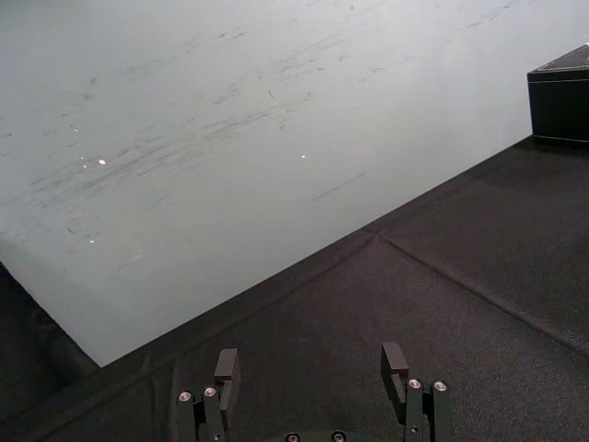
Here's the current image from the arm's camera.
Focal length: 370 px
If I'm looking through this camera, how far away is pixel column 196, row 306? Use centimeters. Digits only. 70.5
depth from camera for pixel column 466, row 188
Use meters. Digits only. 0.550
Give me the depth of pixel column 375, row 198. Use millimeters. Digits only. 748
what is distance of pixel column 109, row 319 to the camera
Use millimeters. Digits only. 668
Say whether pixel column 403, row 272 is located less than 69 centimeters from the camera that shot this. Yes.
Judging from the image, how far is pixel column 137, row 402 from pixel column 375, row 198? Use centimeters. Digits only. 54.0
